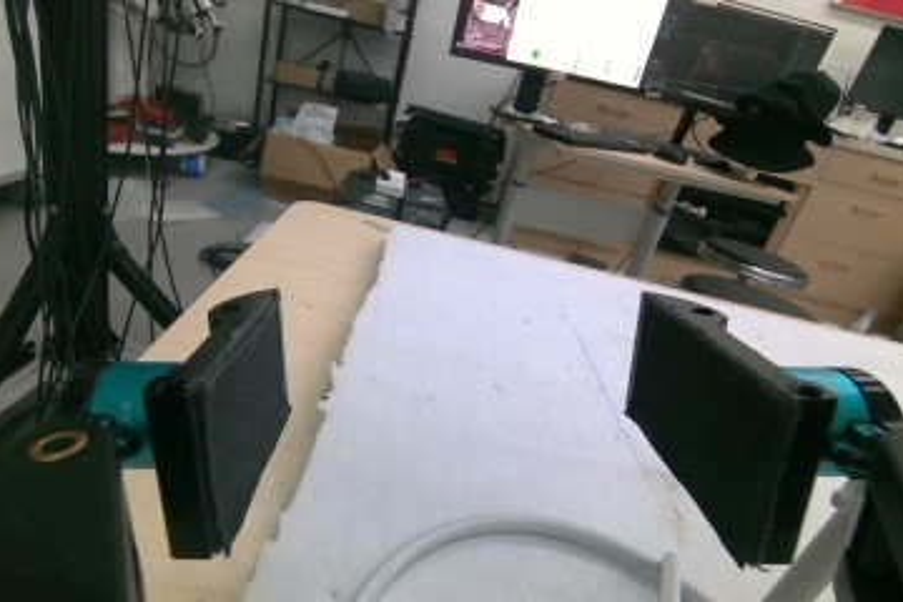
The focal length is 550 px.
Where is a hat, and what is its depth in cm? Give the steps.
Pixel: (781, 114)
Opposite edges: (766, 168), (782, 79)
Size in the image = √((782 − 766)² + (168 − 79)²) = 90 px
Actual size ≈ 24.8 cm
Depth = focal length × actual size / size in the image = 550 × 24.8 / 90 = 151.6 cm
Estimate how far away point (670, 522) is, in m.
0.209
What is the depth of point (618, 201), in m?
2.528
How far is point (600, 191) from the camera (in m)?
2.577
